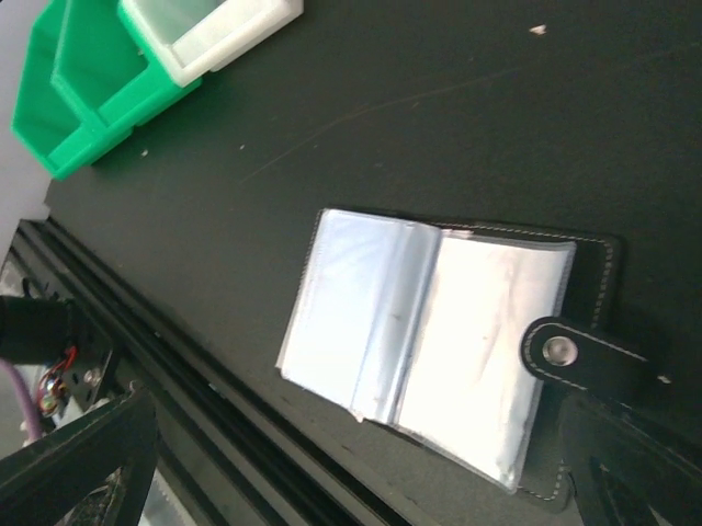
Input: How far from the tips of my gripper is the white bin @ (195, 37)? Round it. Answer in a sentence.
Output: It's 12 inches.
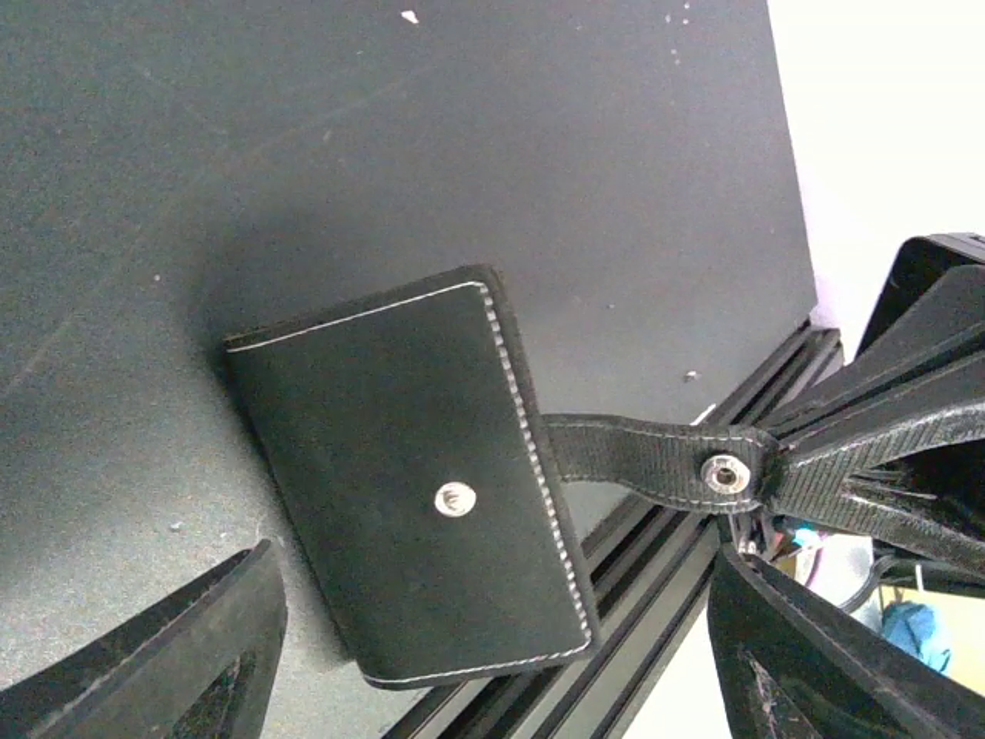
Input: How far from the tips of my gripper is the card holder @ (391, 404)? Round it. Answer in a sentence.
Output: It's 2 inches.
